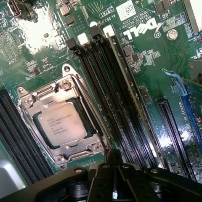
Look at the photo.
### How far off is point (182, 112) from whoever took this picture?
I'd estimate 14.8 centimeters.

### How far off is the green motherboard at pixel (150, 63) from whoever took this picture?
I'd estimate 14.1 centimeters.

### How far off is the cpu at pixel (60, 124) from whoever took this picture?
I'd estimate 16.3 centimeters.

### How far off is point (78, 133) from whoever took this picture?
I'd estimate 16.3 centimeters.

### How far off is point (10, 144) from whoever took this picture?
I'd estimate 18.7 centimeters.

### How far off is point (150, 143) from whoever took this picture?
I'd estimate 15.9 centimeters.

